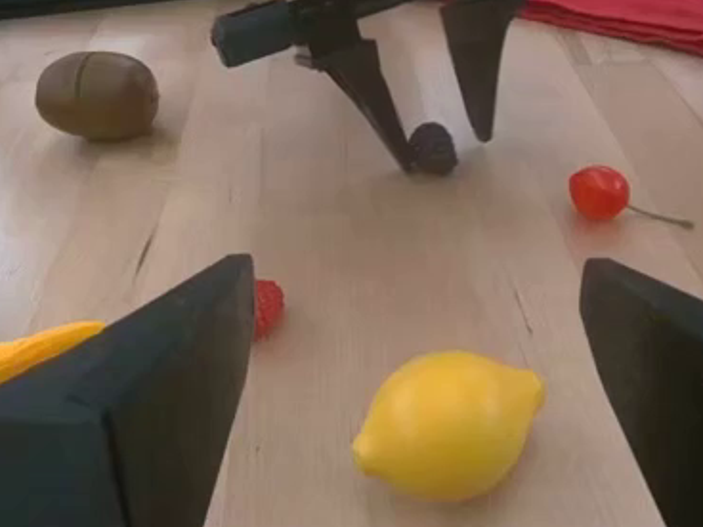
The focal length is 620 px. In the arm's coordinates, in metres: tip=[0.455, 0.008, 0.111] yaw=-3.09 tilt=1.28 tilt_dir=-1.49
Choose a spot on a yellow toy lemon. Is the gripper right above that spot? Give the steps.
Yellow toy lemon: pixel (438, 443)
Where the gripper would land: below the picture
Error right in the picture ≈ 0.003 m
Error up in the picture ≈ 0.021 m
Picture right, in the arm's axes = (cos(yaw), sin(yaw)) = (cos(-3.09), sin(-3.09)) = (-0.999, -0.052)
Picture up, in the arm's axes = (-sin(yaw), cos(yaw)) = (0.052, -0.999)
Move = error right × picture right + error up × picture up = 0.003 × (-0.999, -0.052) + 0.021 × (0.052, -0.999) = (-0.002, -0.021) m
Target = tip + move = (0.455, 0.008) + (-0.002, -0.021) = (0.453, -0.013) m
Distance to move = √((-0.002)² + (-0.021)²) = 0.021 m
Lined up (within 0.02 m)? 0.021 ≥ 0.02, so no
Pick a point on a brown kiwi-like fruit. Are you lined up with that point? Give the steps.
Brown kiwi-like fruit: pixel (94, 100)
Where the gripper would land: below the picture
Error right in the picture ≈ -0.166 m
Error up in the picture ≈ 0.224 m
Picture right, in the arm's axes = (cos(yaw), sin(yaw)) = (cos(-3.09), sin(-3.09)) = (-0.999, -0.052)
Picture up, in the arm's axes = (-sin(yaw), cos(yaw)) = (0.052, -0.999)
Move = error right × picture right + error up × picture up = -0.166 × (-0.999, -0.052) + 0.224 × (0.052, -0.999) = (0.177, -0.215) m
Target = tip + move = (0.455, 0.008) + (0.177, -0.215) = (0.632, -0.207) m
Distance to move = √(0.177² + (-0.215)²) = 0.278 m
Lined up (within 0.02 m)? 0.278 ≥ 0.02, so no
